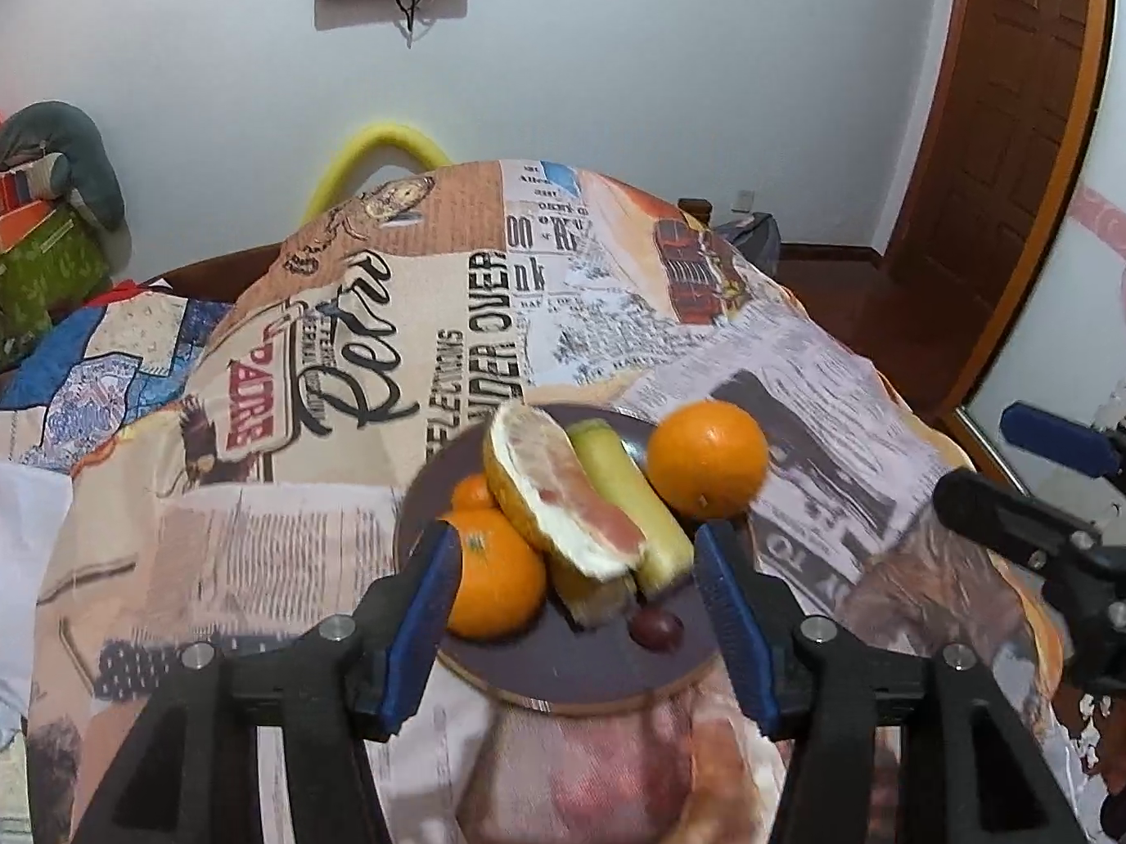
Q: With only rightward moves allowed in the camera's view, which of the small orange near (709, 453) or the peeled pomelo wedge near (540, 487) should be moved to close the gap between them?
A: the peeled pomelo wedge
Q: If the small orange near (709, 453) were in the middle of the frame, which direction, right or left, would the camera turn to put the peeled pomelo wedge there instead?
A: left
